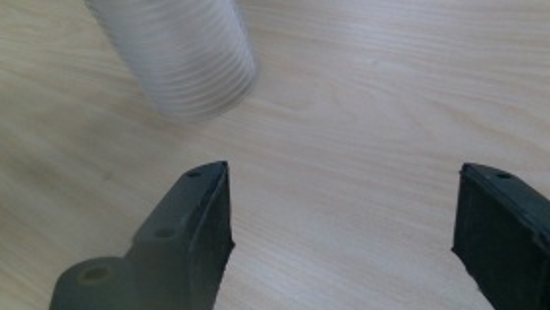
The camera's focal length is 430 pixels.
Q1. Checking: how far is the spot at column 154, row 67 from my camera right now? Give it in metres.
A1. 0.23

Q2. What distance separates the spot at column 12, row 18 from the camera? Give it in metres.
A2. 0.44

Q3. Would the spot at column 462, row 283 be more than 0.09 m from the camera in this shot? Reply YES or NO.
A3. YES

